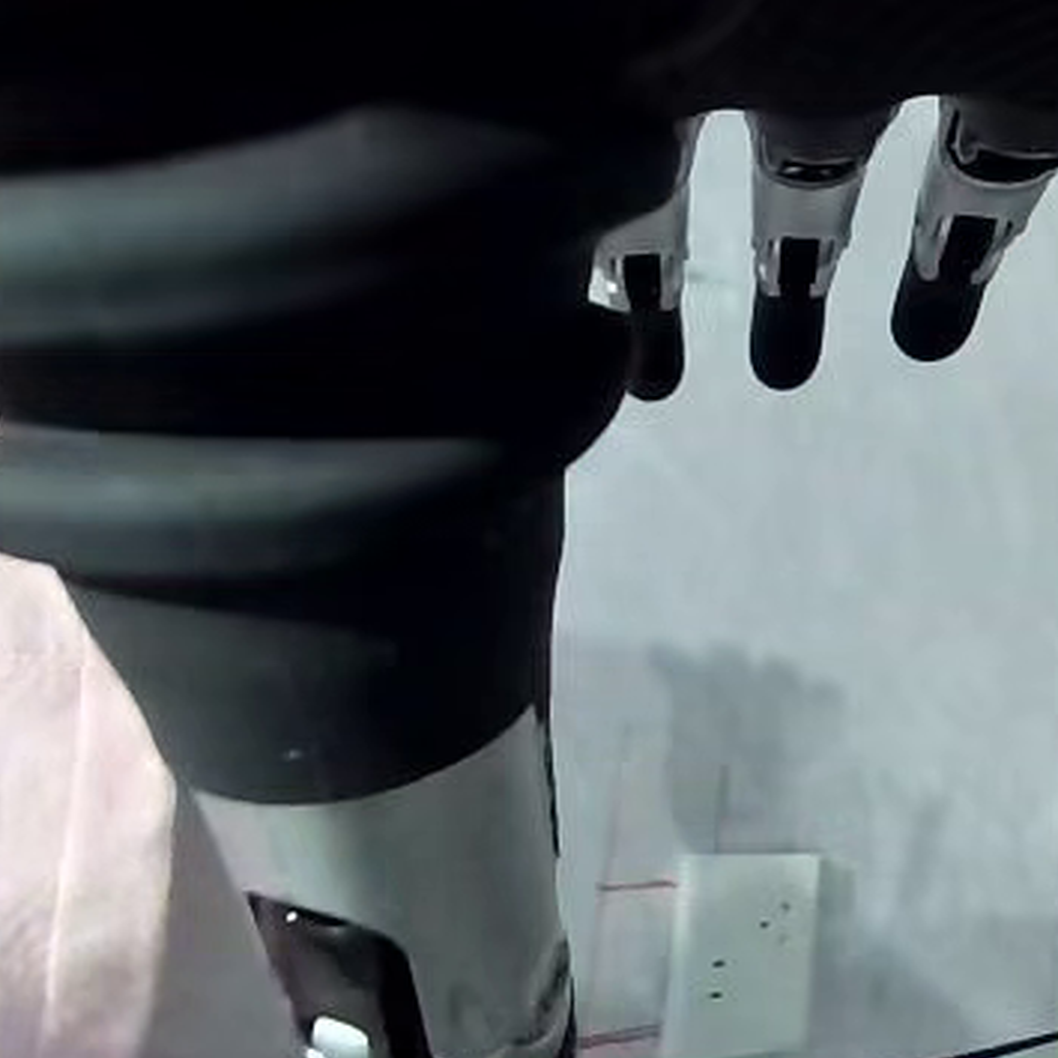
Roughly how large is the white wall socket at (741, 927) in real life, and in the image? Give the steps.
Physical span ≈ 8.5 cm
Endpoints: (733, 1055), (747, 855)
Span in pixels = √((747 − 733)² + (1055 − 855)²) = 200 px
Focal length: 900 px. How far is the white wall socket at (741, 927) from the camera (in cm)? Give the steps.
Distance = focal length × physical span ÷ span in pixels = 900 × 8.5 ÷ 200 = 38.2 cm
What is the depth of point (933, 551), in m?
0.522
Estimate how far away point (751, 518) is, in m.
0.419
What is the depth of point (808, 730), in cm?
43.9
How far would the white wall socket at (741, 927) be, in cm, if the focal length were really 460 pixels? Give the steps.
Distance = focal length × physical span ÷ span in pixels = 460 × 8.5 ÷ 200 = 19.6 cm
